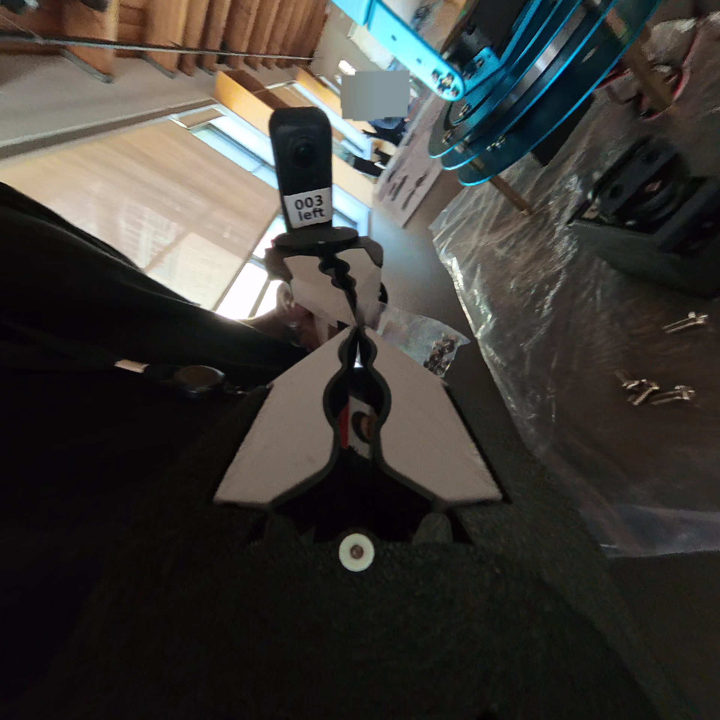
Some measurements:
> whats closer to the camera the spot at pixel x=651, y=608 or the spot at pixel x=461, y=120
Between the spot at pixel x=461, y=120 and the spot at pixel x=651, y=608, the nearer to the camera turns out to be the spot at pixel x=651, y=608.
> Estimate how far from the lens the spot at pixel x=224, y=572 is.
The photo places the spot at pixel x=224, y=572 at a depth of 4.9 cm.
> how far is it the spot at pixel x=87, y=198 to the spot at pixel x=224, y=572
The distance separating the spot at pixel x=87, y=198 and the spot at pixel x=224, y=572 is roughly 274.2 cm.
> What's the z-distance of the spot at pixel x=87, y=198 from the camera?
From the viewpoint of this photo, the spot at pixel x=87, y=198 is 191.6 cm away.
> is the spot at pixel x=122, y=4 closer than 100 cm to the camera
Answer yes or no.
no
> How far from the spot at pixel x=122, y=4 is the spot at pixel x=111, y=475?
distance from the spot at pixel x=111, y=475 to the spot at pixel x=122, y=4 is roughly 484.3 cm
> What's the camera's distance to the spot at pixel x=292, y=139?
The distance from the camera to the spot at pixel x=292, y=139 is 21.3 cm.
